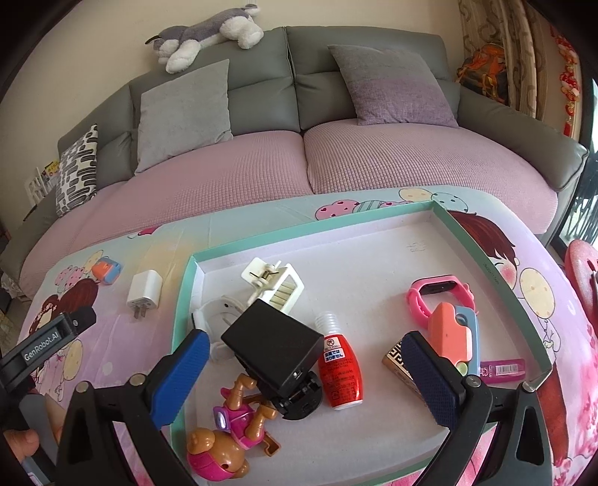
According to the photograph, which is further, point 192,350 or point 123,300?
point 123,300

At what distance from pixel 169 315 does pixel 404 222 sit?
28.9cm

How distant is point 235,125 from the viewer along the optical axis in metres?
0.706

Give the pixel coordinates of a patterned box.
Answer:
[398, 363]

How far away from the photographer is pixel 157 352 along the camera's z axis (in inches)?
7.41

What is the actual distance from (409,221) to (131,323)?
35.7cm

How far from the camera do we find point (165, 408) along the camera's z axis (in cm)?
6.0

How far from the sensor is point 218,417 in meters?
0.110

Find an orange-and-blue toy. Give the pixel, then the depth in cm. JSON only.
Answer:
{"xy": [454, 333], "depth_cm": 12.5}

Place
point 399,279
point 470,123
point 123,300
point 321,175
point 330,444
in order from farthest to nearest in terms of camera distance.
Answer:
point 470,123 > point 321,175 > point 123,300 > point 399,279 > point 330,444

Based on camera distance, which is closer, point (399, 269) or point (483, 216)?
point (399, 269)

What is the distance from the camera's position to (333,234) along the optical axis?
248 mm

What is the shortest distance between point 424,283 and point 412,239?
8.1 cm

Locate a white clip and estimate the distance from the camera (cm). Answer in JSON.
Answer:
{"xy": [275, 284], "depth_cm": 16.4}

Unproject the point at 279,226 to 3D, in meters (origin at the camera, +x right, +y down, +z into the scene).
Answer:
(-0.030, -0.047, 0.290)

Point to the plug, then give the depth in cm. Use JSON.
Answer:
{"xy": [145, 291], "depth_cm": 21.6}

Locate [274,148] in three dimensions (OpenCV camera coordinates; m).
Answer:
(-0.077, -0.312, 0.563)

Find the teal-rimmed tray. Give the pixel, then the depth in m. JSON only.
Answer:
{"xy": [185, 299], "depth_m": 0.199}

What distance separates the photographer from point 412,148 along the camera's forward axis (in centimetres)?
43.6

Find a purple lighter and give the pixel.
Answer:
(503, 368)

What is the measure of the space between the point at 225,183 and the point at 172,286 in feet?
0.862

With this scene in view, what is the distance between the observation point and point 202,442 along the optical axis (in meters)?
0.099

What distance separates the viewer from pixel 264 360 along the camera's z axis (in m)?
0.119
